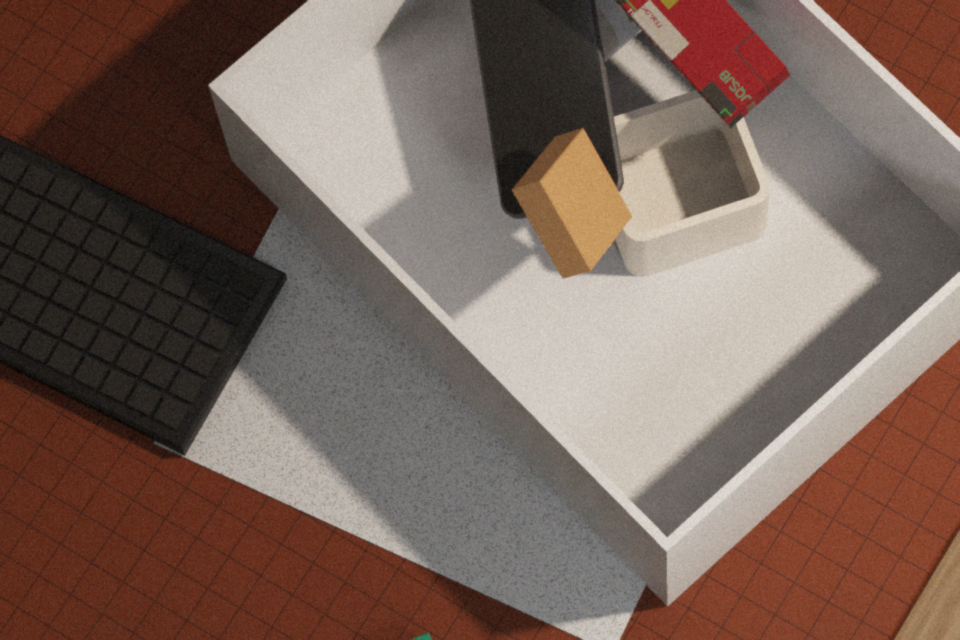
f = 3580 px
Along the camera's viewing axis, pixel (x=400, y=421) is 2.20 m out.
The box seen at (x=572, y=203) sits 2.12 m from the camera.
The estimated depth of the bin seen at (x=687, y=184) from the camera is 2.24 m.
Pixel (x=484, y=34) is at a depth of 2.21 m.
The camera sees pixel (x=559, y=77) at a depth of 2.19 m.
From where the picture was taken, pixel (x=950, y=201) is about 2.19 m away.
